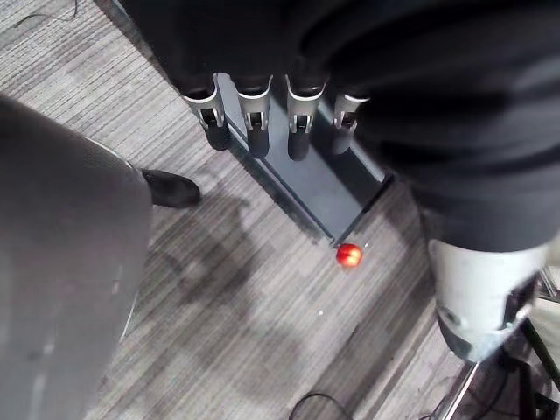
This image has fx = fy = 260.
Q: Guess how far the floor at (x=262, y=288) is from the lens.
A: 66.0 cm.
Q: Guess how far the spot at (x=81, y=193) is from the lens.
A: 14.5 cm.
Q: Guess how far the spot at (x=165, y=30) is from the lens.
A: 7.2 cm.
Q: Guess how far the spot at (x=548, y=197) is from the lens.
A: 7.7 cm.
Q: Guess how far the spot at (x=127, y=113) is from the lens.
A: 56.1 cm.
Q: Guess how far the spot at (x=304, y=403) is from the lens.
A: 69.4 cm.
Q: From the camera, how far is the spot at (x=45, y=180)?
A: 12.7 cm.
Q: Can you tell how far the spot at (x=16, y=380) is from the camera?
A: 11.9 cm.
